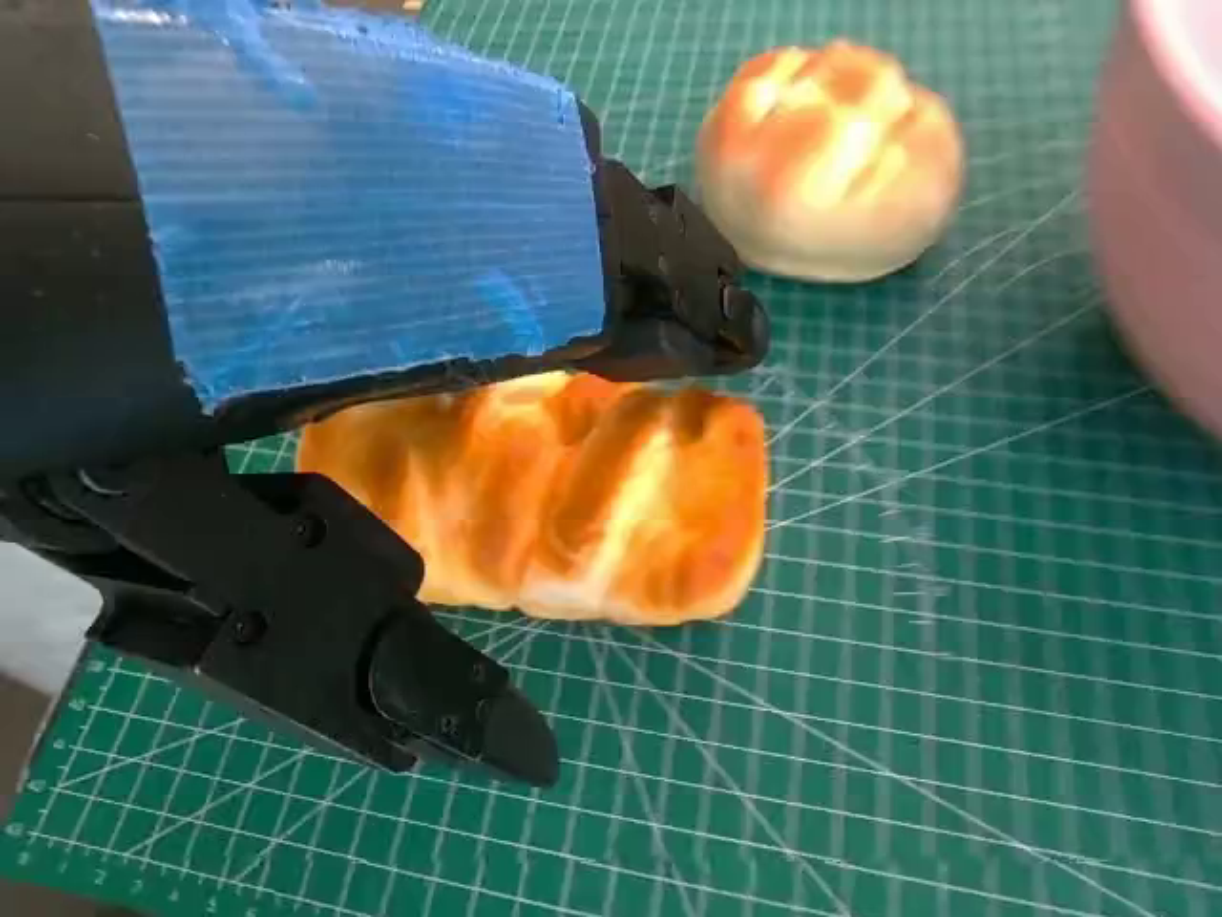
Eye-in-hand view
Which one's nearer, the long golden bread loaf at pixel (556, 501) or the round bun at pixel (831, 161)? long golden bread loaf
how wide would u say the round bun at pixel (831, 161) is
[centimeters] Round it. 8
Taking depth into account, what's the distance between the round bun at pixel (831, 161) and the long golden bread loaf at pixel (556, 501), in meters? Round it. 0.12
